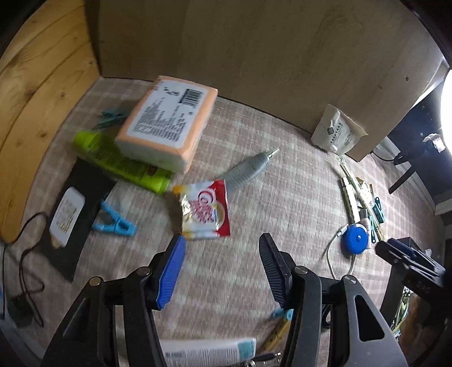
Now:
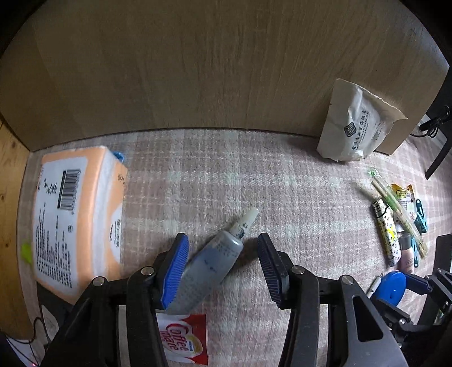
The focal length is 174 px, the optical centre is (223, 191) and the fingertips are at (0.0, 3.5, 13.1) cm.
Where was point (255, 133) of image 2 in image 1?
[281, 120]
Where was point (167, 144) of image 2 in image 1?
[234, 108]
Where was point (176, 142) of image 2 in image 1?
[239, 109]
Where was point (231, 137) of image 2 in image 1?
[268, 118]
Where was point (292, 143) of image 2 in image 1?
[298, 132]
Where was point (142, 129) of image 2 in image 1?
[220, 95]
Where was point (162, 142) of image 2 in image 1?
[231, 106]
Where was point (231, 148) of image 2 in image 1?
[268, 122]
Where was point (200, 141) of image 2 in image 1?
[252, 113]
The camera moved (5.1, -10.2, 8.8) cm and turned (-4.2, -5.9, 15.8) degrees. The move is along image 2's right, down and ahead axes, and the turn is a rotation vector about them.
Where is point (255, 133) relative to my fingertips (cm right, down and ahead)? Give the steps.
Same point in image 1: (281, 120)
Lens distortion: too large to triangulate
Estimated depth: about 13.9 cm
Right of the camera: about 2.7 cm
Down from the camera: about -4.9 cm
Offset = (right, down, depth) - fingertips = (2.7, -4.9, 13.9) - (0.0, 3.5, 13.1) = (2.7, -8.4, 0.8) cm
Between the fingers? no
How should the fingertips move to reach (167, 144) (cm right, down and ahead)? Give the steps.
Same point in image 1: (234, 108)
Lens distortion: small
Corrected for the turn = (234, 108) rotated by (4.2, 5.9, -15.8) degrees = (227, 89)
Disparity in x = 227 - 167 = 60 px
Pixels from centre = 227 - 223 = 4 px
Depth = (focal length * move right - pixels from centre * move ahead) / disparity = (174 * 5.1 - 4 * 8.8) / 60 = (887.4 - 35.2) / 60 = 852.2 / 60 = 14.2 cm
Right of the camera: about -4.8 cm
Down from the camera: about -4.1 cm
Offset = (right, down, depth) - fingertips = (-4.8, -4.1, 14.2) - (0.0, 3.5, 13.1) = (-4.8, -7.6, 1.1) cm
Between the fingers? no
